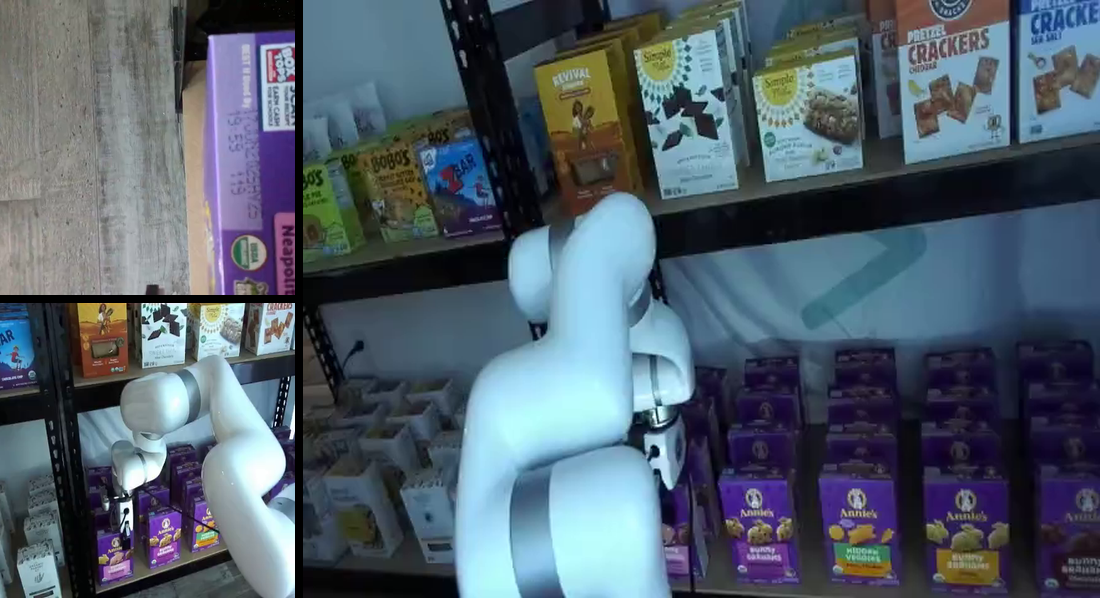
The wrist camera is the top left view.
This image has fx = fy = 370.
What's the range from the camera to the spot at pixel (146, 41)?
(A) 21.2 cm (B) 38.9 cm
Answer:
(B) 38.9 cm
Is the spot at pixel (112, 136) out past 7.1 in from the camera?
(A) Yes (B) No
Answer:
(A) Yes
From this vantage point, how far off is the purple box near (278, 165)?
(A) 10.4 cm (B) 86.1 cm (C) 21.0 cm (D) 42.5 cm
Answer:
(A) 10.4 cm
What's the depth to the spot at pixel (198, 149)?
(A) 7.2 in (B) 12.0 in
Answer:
(B) 12.0 in
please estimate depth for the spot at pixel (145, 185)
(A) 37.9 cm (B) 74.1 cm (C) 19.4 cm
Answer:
(A) 37.9 cm
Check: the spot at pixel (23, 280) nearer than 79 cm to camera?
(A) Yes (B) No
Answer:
(A) Yes
